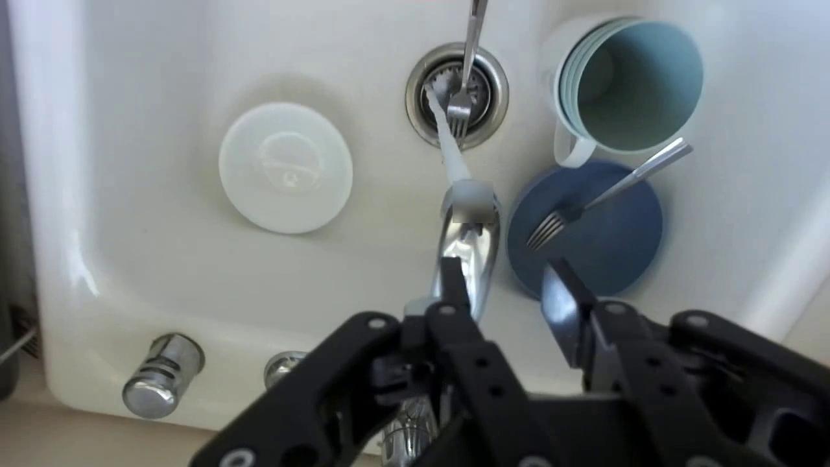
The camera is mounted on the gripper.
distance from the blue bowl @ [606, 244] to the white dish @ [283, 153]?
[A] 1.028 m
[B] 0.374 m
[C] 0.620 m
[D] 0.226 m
B
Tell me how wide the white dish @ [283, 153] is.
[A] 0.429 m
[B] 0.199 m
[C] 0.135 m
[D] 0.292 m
C
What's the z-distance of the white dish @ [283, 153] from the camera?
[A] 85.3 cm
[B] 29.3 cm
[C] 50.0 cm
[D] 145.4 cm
C
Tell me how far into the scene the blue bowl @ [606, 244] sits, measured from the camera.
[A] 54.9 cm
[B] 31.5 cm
A
